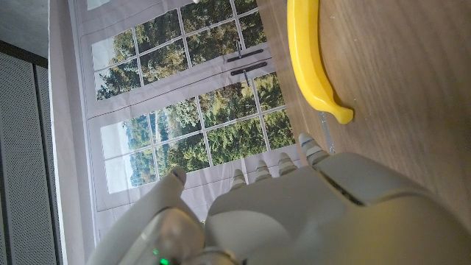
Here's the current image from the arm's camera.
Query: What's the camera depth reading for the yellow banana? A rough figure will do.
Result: approximately 21 cm
